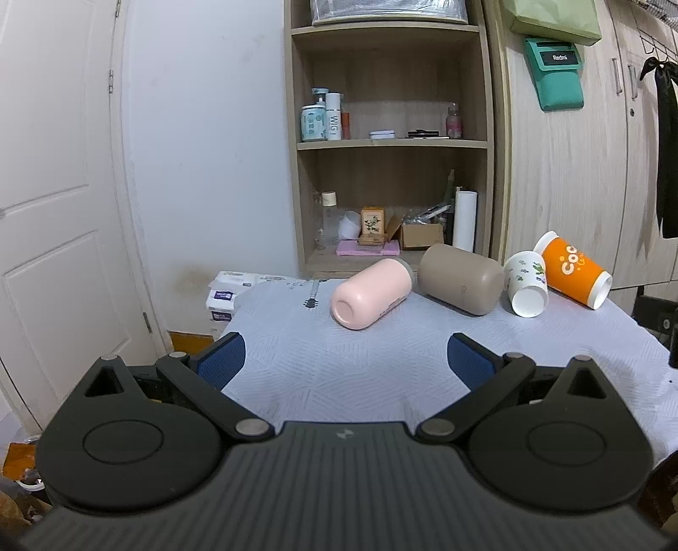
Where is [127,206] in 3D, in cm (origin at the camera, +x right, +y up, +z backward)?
(-91.9, 23.5, -111.6)

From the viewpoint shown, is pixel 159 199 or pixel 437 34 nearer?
pixel 437 34

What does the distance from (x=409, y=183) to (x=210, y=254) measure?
82.9 cm

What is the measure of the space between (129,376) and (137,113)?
142.1cm

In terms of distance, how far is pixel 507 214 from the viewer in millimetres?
652

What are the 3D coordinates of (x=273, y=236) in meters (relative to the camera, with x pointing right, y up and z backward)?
(-0.260, 0.095, -1.173)

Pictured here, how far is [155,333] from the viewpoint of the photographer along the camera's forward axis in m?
1.309

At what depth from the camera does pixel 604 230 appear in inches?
24.14

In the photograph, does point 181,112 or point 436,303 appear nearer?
point 436,303

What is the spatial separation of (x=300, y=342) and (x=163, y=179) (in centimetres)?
113.3

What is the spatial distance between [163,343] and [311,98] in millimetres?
1307

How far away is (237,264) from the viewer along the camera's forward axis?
1.234m

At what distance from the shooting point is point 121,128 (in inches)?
39.50

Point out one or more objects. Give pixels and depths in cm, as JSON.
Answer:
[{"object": "tan cup", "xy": [461, 279], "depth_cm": 37.6}, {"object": "pink cup", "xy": [370, 292], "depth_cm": 36.2}]

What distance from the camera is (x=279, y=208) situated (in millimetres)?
1133

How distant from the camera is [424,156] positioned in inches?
36.89

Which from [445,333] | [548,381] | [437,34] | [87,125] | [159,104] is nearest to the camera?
[548,381]

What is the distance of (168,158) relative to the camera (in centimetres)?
110.2
